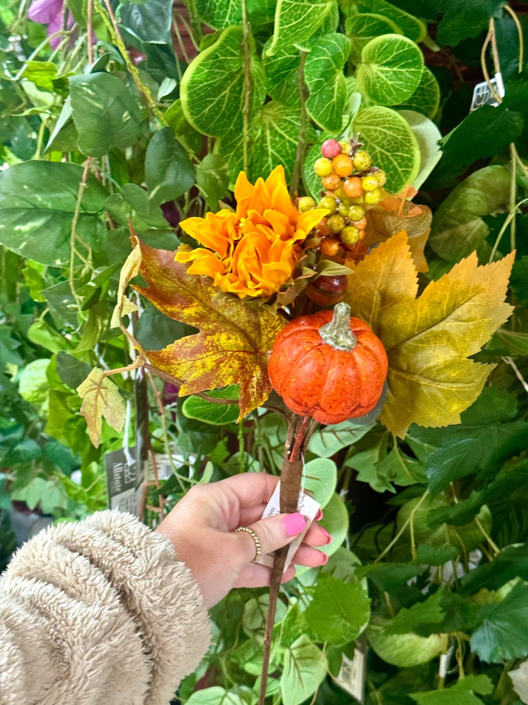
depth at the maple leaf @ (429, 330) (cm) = 36.6
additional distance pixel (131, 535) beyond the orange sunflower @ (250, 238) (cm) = 10.7
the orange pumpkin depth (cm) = 33.7
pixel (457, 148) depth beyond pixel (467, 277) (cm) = 8.1
